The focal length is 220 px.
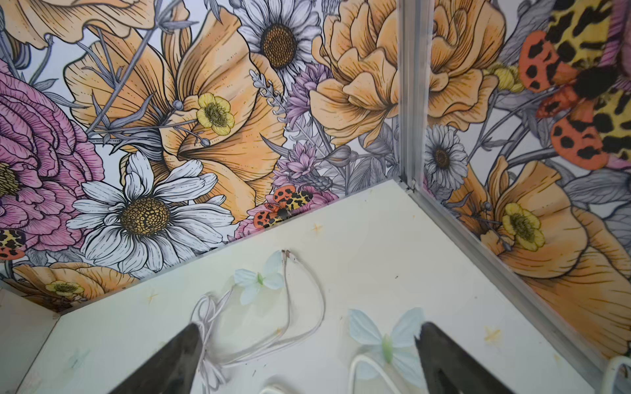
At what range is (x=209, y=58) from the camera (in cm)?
33.1

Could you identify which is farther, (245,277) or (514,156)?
(245,277)

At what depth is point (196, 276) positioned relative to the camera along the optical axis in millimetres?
475

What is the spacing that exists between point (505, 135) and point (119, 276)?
787mm

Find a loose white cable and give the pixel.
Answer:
(300, 307)

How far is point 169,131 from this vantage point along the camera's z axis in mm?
374

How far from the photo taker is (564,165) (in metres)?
0.230

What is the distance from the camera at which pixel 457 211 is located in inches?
16.78

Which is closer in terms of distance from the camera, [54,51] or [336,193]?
[54,51]

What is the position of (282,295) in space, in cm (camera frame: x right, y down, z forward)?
(-4.8, 14.5, 38.3)

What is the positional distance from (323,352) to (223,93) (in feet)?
1.306

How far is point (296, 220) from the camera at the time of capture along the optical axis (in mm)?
505

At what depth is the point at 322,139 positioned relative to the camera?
1.456 feet

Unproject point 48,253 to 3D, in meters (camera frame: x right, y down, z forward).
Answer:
(-0.532, 0.089, 0.449)

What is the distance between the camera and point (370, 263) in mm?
379

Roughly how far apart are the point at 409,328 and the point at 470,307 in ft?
0.278

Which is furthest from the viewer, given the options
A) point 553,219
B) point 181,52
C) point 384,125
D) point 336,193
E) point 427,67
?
point 336,193

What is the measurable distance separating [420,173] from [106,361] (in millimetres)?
704
